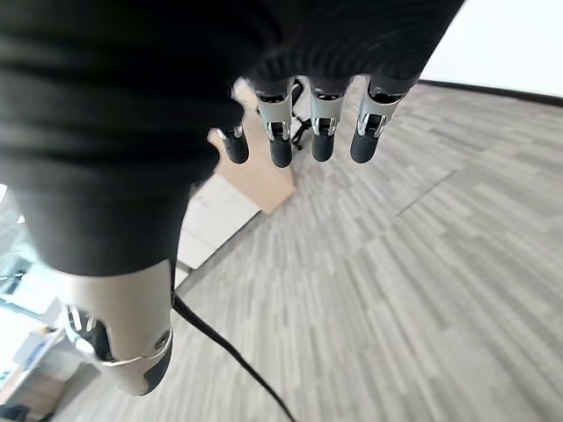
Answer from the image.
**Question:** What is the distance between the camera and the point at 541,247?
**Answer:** The point at 541,247 sits about 775 mm away.

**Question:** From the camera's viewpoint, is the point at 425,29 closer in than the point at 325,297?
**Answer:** yes

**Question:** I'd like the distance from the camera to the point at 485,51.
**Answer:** 1237 mm, roughly.

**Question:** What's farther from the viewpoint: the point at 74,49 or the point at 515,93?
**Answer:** The point at 515,93, it's more distant.

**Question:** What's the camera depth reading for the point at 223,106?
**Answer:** Estimated at 70 mm.

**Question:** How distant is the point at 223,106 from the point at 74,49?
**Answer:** ~32 mm

